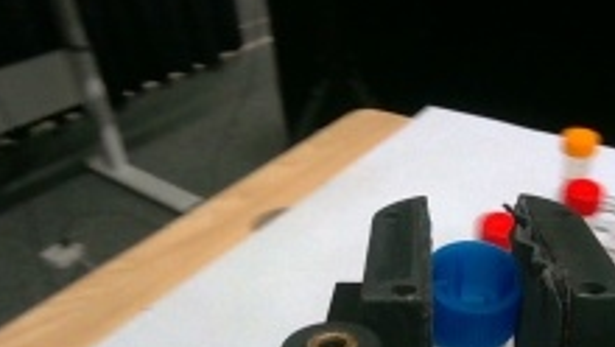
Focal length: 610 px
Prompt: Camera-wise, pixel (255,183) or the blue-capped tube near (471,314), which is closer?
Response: the blue-capped tube near (471,314)

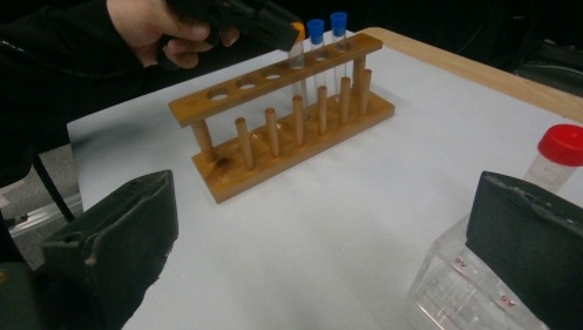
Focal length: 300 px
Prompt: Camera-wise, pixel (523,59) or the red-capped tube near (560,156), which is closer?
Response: the red-capped tube near (560,156)

